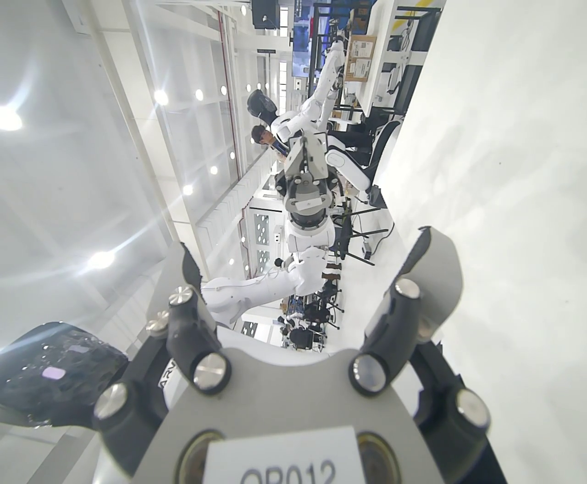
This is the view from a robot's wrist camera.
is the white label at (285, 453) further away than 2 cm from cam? yes
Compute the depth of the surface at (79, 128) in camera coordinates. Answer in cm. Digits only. 222
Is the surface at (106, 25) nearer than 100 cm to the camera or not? no
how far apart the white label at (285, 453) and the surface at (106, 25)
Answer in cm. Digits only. 382
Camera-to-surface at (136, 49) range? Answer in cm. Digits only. 232
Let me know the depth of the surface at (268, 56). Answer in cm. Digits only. 459
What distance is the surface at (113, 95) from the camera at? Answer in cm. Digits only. 249
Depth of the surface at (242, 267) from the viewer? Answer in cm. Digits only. 532
